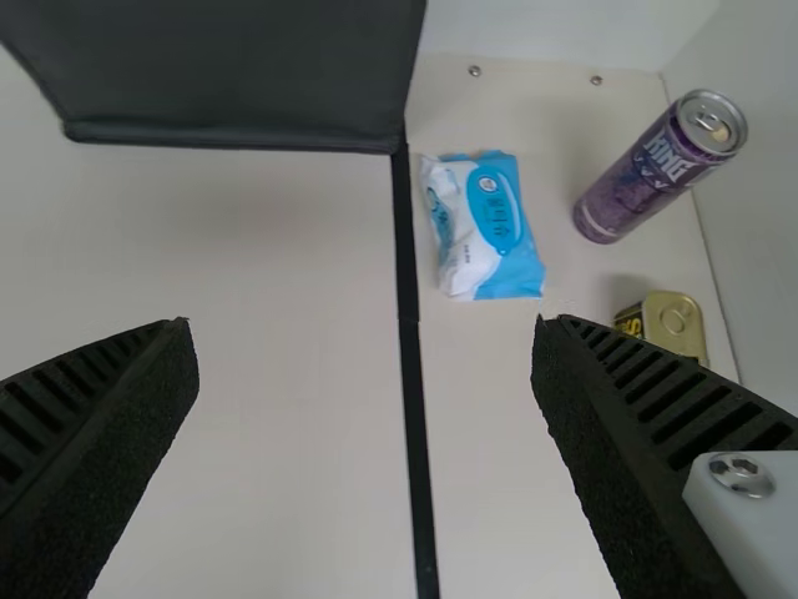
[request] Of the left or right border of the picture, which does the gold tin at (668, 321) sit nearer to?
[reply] Right.
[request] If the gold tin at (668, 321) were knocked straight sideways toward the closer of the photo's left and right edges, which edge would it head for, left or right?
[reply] Right.
